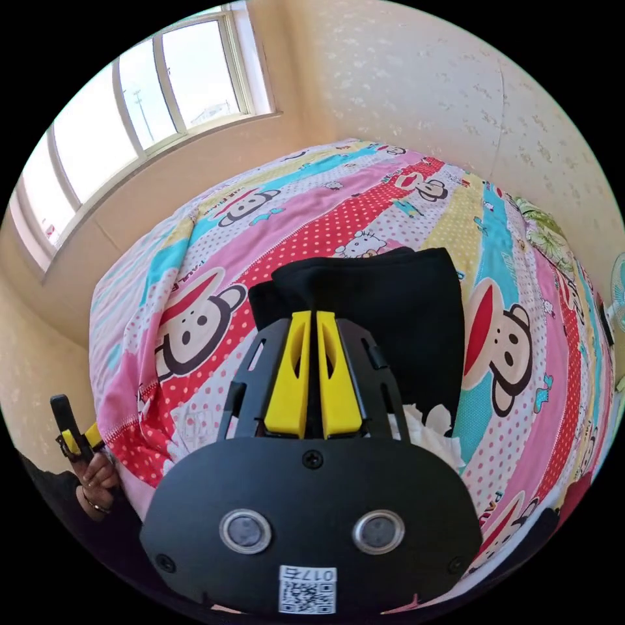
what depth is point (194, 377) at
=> roughly 17.8 cm
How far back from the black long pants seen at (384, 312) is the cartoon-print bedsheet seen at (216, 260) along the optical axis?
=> roughly 10.9 cm
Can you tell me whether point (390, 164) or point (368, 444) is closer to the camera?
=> point (368, 444)
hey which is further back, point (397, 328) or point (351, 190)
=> point (351, 190)
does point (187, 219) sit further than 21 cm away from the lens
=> yes
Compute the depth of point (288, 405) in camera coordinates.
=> roughly 6.6 cm
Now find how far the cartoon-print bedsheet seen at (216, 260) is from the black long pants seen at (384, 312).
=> roughly 27.3 cm
